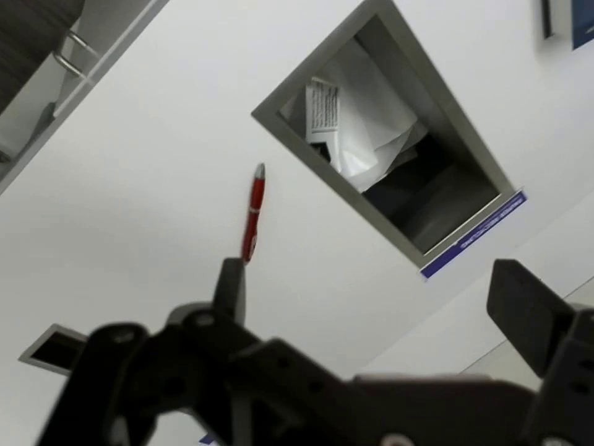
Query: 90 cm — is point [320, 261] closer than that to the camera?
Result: yes
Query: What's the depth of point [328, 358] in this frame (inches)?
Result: I'd estimate 28 in.
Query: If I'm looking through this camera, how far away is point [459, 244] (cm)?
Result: Approximately 66 cm.
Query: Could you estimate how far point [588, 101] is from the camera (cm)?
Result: It's about 56 cm away.
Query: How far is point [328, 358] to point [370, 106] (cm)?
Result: Approximately 39 cm.
